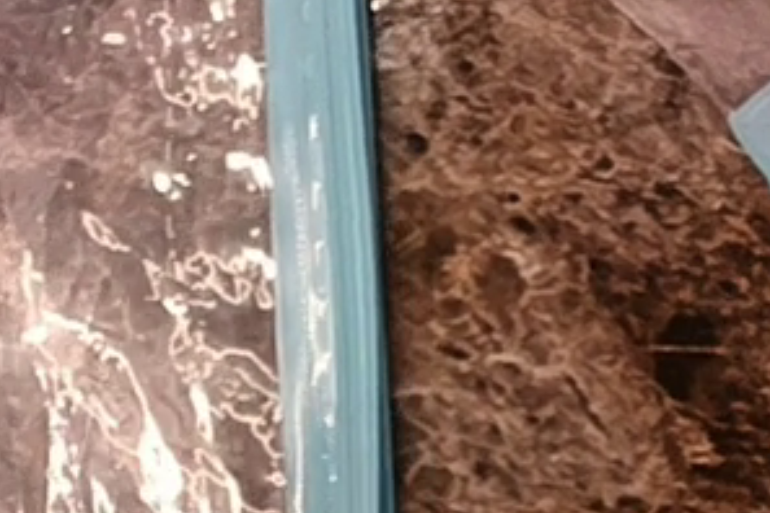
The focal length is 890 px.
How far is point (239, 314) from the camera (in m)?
0.107
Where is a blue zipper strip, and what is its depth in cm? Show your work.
Pixel: (317, 24)
Opposite edges: (274, 212), (377, 206)
Size in the image = √((377 − 274)² + (212 − 206)²) = 103 px
Physical size ≈ 1.3 cm
Distance = focal length × physical size / size in the image = 890 × 1.3 / 103 = 11.2 cm
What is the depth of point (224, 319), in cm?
10.7
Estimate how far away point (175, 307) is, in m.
0.108
